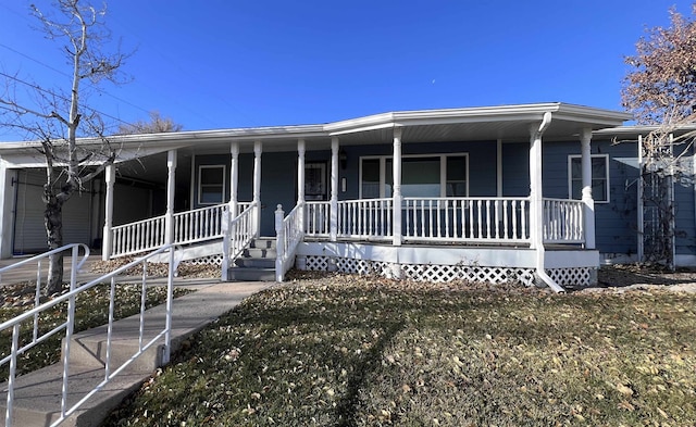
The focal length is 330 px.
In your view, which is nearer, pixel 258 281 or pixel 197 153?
pixel 258 281

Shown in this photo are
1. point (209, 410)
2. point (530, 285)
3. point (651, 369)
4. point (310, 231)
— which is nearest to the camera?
point (209, 410)

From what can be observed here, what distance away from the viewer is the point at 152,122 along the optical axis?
28.5 m

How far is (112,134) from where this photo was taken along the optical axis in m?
8.74

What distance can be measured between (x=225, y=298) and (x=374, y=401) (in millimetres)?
3260

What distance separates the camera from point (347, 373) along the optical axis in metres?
2.78

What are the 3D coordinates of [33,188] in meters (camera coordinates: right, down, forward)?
(-10.23, -0.81, 10.88)

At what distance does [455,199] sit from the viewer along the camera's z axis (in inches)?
256

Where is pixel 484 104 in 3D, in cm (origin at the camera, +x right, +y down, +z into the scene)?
(260, -207, 637)

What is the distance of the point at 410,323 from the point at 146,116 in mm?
31870

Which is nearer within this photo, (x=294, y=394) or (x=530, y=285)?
(x=294, y=394)

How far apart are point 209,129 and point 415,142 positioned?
5.22 m

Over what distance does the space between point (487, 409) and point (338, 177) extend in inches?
297

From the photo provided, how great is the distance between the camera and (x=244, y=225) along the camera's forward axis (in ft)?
24.2

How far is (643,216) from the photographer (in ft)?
28.0

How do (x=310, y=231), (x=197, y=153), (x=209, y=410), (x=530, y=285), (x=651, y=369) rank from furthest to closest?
(x=197, y=153) → (x=310, y=231) → (x=530, y=285) → (x=651, y=369) → (x=209, y=410)

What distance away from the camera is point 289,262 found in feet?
23.4

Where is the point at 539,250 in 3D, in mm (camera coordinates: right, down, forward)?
(3506, 675, 6113)

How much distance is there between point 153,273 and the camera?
7480 mm

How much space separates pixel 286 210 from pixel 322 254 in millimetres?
2661

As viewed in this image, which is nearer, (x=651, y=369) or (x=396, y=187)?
(x=651, y=369)

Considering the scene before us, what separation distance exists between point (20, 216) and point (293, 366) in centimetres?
1240

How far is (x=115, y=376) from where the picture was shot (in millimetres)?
2680
